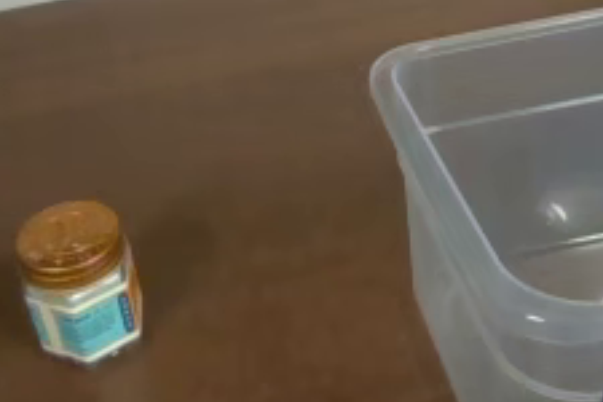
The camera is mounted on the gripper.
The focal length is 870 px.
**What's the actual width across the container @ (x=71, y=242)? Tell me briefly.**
roughly 0.040 m

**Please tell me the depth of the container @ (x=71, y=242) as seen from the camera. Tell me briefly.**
Around 0.315 m.

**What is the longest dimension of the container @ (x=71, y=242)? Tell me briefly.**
Looks like 0.060 m.

